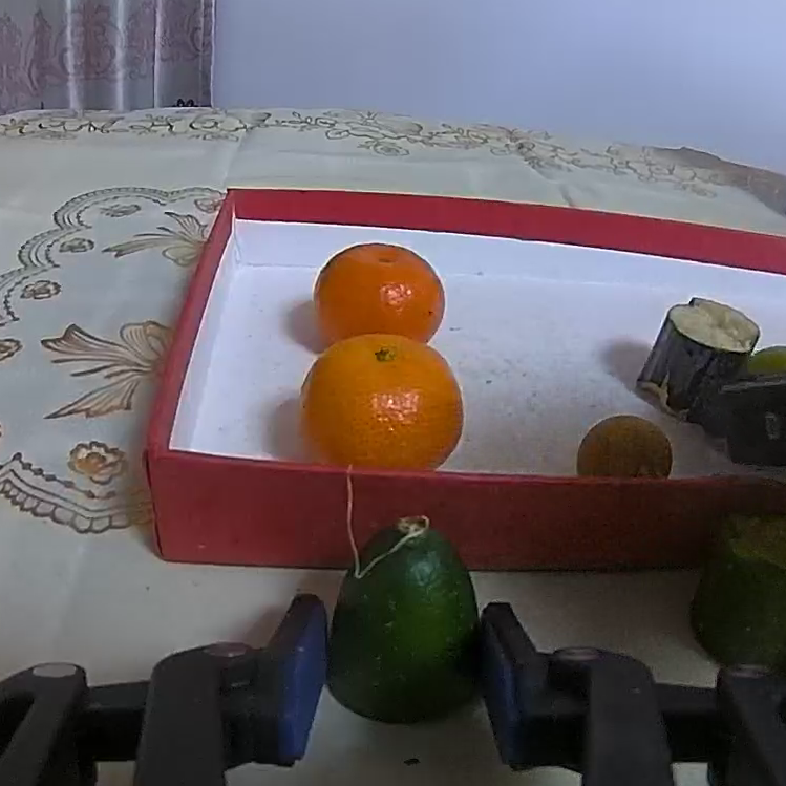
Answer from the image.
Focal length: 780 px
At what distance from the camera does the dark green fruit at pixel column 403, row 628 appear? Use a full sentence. In this image, the depth of the dark green fruit at pixel column 403, row 628 is roughly 13.9 cm.
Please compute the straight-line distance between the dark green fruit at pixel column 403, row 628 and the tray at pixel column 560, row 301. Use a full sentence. The dark green fruit at pixel column 403, row 628 and the tray at pixel column 560, row 301 are 22.1 cm apart.
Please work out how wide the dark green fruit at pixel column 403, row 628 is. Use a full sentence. To grasp the dark green fruit at pixel column 403, row 628, the gripper must open about 2.8 cm.
